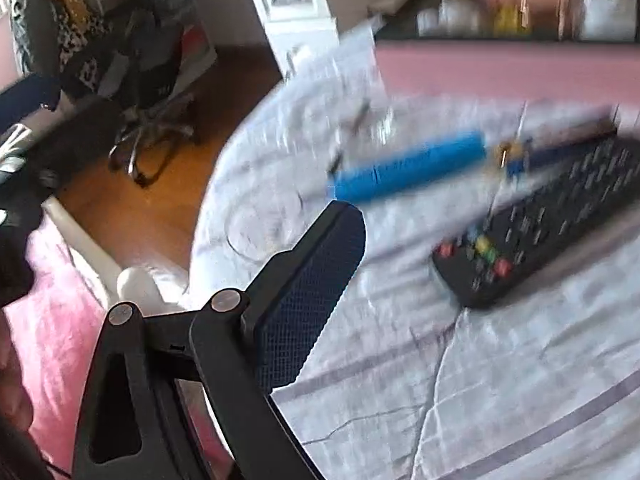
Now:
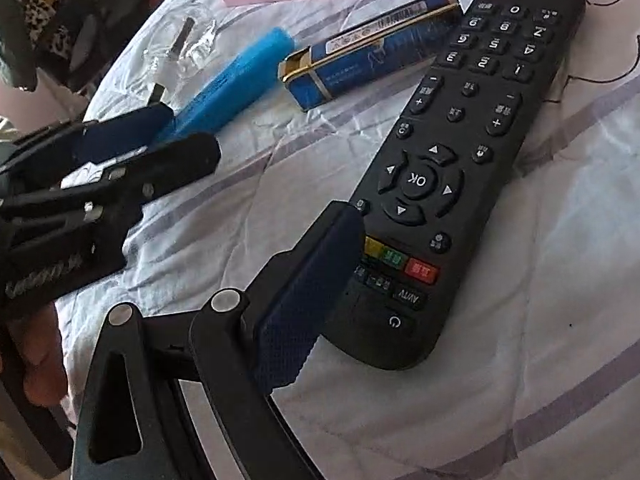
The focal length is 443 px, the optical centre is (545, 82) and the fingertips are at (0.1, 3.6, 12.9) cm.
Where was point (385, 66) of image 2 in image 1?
[567, 154]
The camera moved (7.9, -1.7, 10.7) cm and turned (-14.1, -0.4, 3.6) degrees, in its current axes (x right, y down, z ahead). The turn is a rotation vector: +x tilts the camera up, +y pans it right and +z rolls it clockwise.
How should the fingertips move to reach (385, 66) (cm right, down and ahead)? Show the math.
In image 1: (567, 154)
Lens distortion: small
With the camera's turn undone = (567, 154) rotated by (14.1, 0.4, -3.6) degrees = (571, 43)
Shift in x = 571 - 385 = 186 px
Pixels from centre = 571 - 545 = 26 px
Depth = (focal length × move right - pixels from centre × move ahead) / shift = (443 × 7.9 - 26 × 10.7) / 186 = (3499.7 - 278.2) / 186 = 3221.5 / 186 = 17.3 cm
Right of the camera ≈ -6.6 cm
Down from the camera ≈ -0.6 cm
From the fingertips = (right, down, depth) - fingertips = (-6.6, -0.6, 17.3) - (0.1, 3.6, 12.9) = (-6.7, -4.2, 4.4) cm
Would the fingertips close on that exact spot? no
